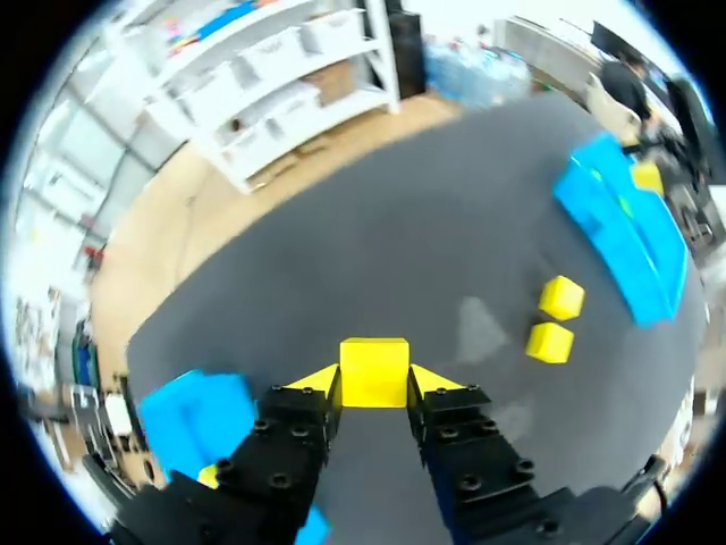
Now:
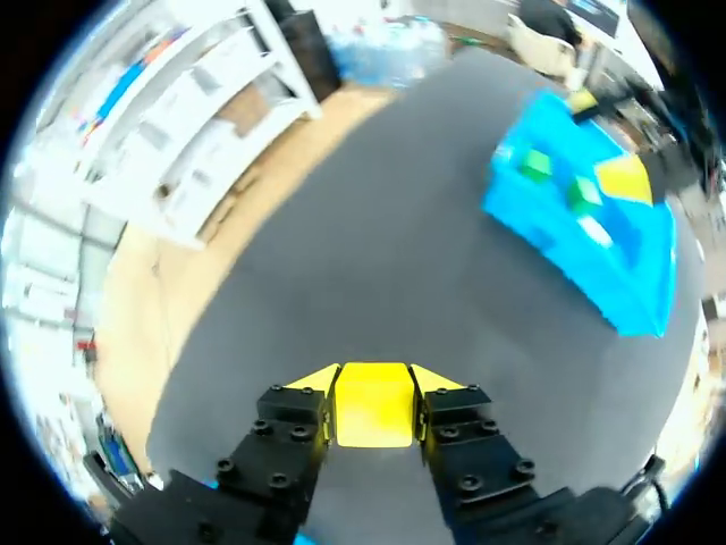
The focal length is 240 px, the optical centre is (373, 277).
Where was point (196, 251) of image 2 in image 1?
[241, 194]
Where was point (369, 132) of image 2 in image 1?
[478, 120]
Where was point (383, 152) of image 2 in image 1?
[488, 136]
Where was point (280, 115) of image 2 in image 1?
[363, 99]
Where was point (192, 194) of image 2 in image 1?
[260, 139]
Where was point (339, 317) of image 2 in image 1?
[439, 229]
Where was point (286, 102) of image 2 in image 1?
[371, 89]
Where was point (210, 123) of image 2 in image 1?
[297, 82]
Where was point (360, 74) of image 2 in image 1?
[444, 86]
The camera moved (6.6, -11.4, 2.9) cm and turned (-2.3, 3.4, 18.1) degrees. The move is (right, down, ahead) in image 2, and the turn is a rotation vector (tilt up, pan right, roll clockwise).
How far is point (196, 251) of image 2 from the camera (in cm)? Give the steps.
Match in image 1: (241, 194)
Lens distortion: too large to triangulate
Depth by eye: about 116.2 cm
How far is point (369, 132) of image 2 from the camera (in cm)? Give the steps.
Match in image 1: (478, 120)
Lens distortion: too large to triangulate
Depth by eye: about 25.5 cm
